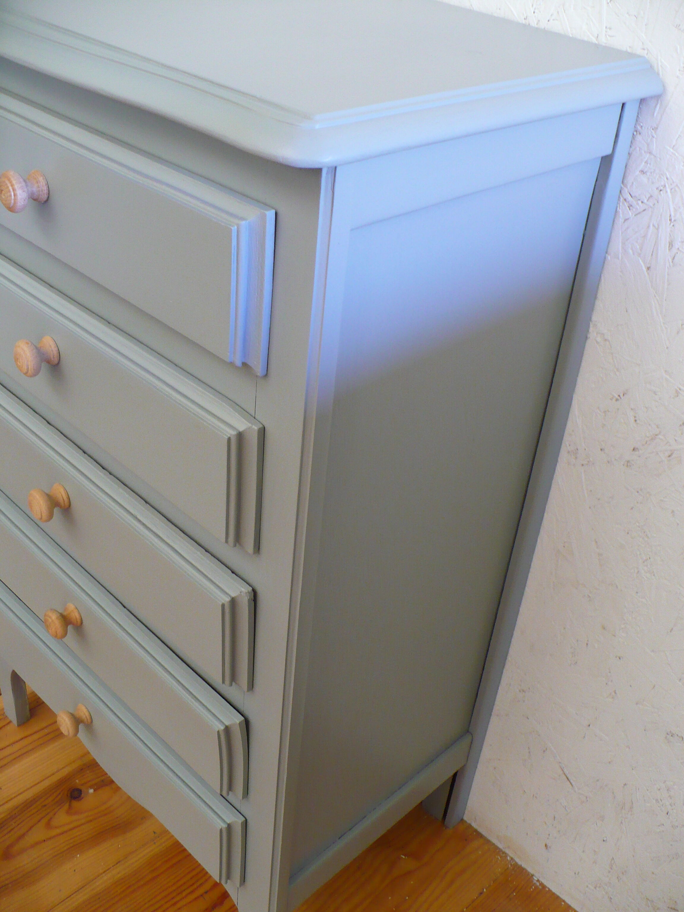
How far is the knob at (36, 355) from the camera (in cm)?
88.7
